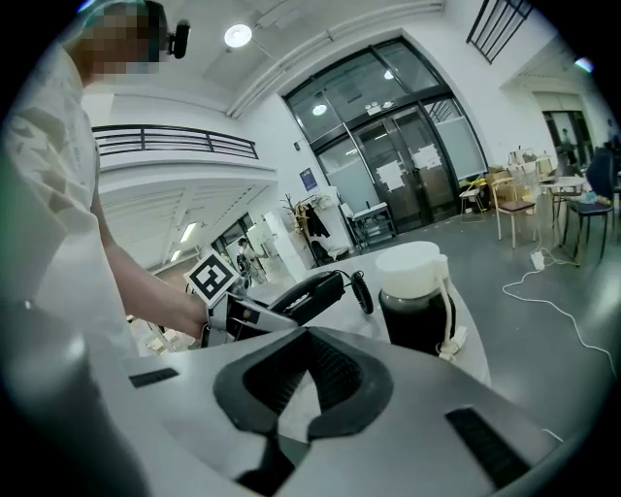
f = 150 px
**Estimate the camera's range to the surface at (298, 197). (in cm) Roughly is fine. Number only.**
322

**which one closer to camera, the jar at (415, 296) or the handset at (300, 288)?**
jar

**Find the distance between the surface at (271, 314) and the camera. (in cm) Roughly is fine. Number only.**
21

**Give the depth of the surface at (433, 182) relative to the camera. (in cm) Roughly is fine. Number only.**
225

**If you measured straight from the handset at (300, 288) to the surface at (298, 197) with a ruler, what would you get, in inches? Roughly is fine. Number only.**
128

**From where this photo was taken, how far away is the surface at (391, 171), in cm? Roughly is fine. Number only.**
253

